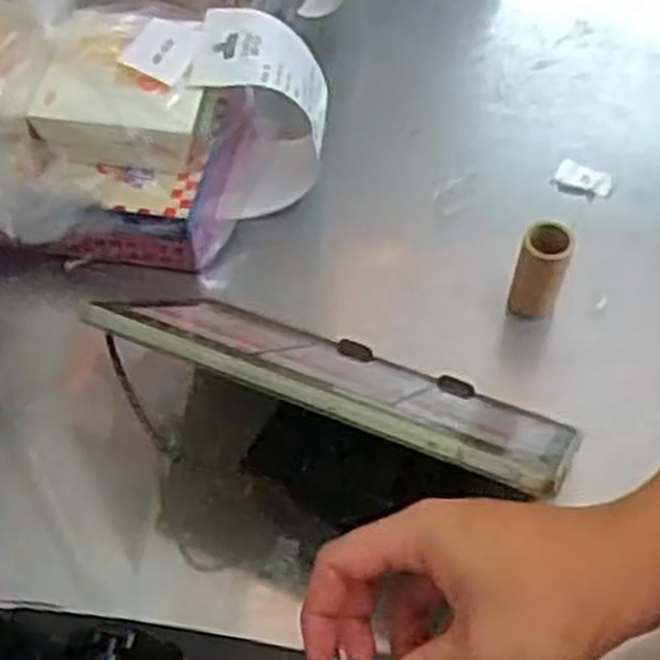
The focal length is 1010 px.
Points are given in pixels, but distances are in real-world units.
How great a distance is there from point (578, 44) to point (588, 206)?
0.603ft

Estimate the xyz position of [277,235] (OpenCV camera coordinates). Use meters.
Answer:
(-0.037, -0.066, 0.713)

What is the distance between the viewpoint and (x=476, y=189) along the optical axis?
740mm

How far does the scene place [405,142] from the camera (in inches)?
30.17

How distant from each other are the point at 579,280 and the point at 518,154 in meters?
0.124

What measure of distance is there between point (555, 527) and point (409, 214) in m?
0.358

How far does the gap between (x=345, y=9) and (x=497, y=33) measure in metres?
0.129

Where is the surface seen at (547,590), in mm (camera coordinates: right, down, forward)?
(85, 102, 397)

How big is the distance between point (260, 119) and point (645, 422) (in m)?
0.364

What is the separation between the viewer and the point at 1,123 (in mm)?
651

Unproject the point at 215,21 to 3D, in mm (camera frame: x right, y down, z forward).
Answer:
(-78, -211, 697)

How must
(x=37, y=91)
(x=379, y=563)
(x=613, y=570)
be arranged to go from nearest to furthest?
1. (x=613, y=570)
2. (x=379, y=563)
3. (x=37, y=91)

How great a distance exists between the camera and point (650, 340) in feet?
2.183

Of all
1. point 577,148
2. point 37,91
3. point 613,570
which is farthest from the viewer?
point 577,148

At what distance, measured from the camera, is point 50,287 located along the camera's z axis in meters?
0.739

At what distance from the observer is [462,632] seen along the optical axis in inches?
16.34

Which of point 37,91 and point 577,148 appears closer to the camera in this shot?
point 37,91

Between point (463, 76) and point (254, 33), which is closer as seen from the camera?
point (254, 33)

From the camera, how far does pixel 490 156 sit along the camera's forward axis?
760mm

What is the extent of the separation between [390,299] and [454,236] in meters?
0.073

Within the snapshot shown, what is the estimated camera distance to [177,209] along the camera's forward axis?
0.669 m

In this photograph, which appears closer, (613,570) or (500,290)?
(613,570)

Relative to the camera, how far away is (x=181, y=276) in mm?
725
